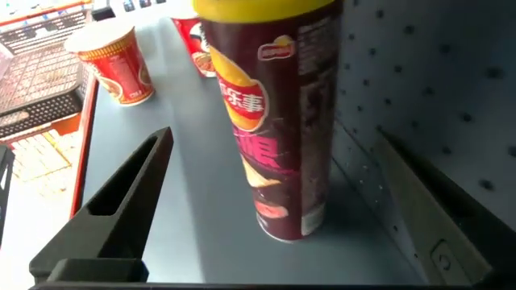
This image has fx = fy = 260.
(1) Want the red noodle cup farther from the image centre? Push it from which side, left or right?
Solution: Right.
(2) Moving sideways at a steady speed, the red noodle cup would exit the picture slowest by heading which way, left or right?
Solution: Right.
